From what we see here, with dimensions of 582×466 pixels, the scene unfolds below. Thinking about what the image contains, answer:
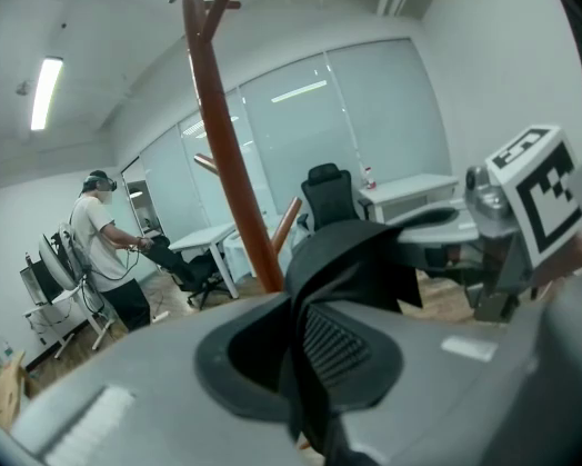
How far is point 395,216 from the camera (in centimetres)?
176.9

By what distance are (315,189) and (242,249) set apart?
948 mm

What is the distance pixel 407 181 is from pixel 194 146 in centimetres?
268.1

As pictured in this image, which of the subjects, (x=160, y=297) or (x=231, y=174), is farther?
(x=160, y=297)

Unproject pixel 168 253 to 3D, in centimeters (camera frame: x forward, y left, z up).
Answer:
(146.6, 122.7, -22.7)

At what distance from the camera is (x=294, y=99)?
5.052ft

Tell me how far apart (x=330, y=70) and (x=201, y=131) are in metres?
1.810

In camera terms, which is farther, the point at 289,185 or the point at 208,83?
the point at 289,185

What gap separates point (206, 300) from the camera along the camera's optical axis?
1.970 meters

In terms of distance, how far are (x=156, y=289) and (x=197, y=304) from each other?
54.53 inches

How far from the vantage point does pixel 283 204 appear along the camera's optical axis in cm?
202.7

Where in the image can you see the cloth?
[361,256]

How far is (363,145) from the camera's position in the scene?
5.264 ft

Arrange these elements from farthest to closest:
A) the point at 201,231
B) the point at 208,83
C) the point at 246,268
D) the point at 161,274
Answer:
the point at 161,274 → the point at 201,231 → the point at 246,268 → the point at 208,83

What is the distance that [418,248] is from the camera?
0.118 meters

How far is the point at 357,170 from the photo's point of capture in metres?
1.730

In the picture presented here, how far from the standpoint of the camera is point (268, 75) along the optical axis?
57.54 inches

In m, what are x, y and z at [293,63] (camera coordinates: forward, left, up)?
(1.364, -0.038, 1.931)
